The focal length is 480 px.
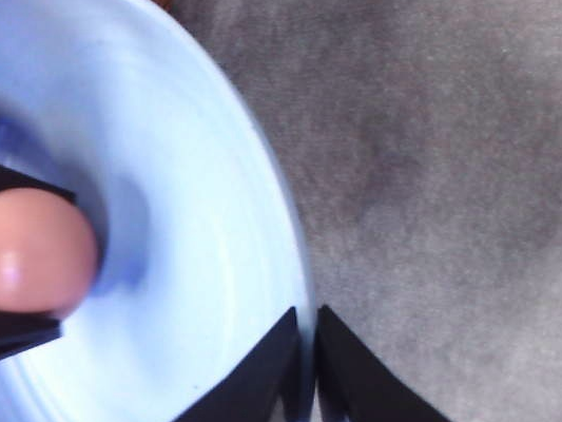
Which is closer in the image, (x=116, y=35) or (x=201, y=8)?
(x=116, y=35)

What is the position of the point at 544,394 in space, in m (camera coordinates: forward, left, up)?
(0.173, -0.098, -0.068)

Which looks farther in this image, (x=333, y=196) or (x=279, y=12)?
(x=279, y=12)

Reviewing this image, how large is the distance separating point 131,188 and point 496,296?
14.5 cm

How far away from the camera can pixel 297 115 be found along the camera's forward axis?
249 millimetres

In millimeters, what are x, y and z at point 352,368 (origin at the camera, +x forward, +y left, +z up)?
(88, -13, -29)

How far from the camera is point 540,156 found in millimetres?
178

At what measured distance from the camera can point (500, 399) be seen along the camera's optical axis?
0.182 metres

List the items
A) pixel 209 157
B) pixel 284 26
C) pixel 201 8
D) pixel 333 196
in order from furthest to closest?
pixel 201 8 > pixel 284 26 > pixel 333 196 > pixel 209 157

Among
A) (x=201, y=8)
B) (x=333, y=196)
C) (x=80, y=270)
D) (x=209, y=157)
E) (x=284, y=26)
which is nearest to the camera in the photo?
(x=209, y=157)

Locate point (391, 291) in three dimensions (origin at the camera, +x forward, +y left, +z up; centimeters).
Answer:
(21.2, -5.0, -3.6)

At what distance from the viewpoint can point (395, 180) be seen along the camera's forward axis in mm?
213

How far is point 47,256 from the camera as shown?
16.0 centimetres

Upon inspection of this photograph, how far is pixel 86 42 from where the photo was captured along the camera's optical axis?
15.3 centimetres

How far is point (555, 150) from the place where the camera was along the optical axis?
0.175 metres

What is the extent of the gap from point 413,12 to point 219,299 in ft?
0.506

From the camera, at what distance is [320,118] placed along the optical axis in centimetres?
24.0

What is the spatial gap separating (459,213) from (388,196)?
0.108 feet

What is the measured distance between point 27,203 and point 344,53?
6.07 inches

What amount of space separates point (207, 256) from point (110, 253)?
50 mm

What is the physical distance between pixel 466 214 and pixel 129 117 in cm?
13.5

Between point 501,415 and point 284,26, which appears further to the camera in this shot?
point 284,26

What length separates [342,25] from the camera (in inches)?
9.29
